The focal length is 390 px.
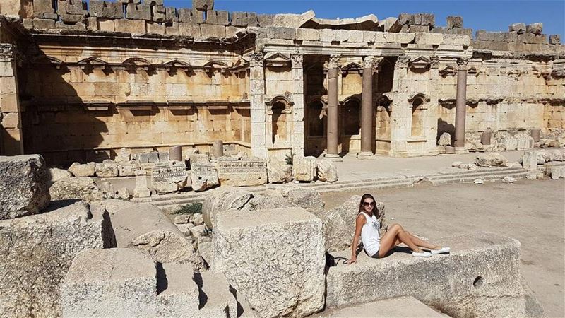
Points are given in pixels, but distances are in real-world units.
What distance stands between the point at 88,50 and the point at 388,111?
14.4 meters

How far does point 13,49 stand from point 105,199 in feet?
28.1

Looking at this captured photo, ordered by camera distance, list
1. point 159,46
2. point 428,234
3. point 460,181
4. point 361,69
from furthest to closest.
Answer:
point 361,69
point 159,46
point 460,181
point 428,234

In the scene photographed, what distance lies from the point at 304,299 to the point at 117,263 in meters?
1.70

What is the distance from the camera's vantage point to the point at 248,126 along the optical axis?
17.9m

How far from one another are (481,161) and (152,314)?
52.0ft

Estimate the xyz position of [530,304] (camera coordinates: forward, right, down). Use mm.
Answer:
(4801, 3078, 1800)

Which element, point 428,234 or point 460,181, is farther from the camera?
point 460,181

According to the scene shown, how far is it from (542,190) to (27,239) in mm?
14331

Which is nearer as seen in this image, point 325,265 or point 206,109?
point 325,265

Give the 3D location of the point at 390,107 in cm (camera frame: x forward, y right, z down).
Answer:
(1953, 547, -258)

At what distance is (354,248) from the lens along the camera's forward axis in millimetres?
4238

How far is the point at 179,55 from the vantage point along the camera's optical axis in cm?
1820

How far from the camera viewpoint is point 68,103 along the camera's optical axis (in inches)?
645

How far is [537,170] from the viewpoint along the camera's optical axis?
15.0m

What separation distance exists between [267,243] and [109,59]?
53.5 ft

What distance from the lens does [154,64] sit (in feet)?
58.3

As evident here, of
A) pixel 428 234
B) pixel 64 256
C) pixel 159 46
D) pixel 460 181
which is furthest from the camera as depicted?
pixel 159 46

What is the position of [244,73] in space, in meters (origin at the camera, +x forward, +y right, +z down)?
(18.25, -1.78, -4.04)

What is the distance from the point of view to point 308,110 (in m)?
21.9

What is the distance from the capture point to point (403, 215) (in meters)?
9.76

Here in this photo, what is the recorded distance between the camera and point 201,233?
25.4 feet

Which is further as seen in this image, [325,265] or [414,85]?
[414,85]
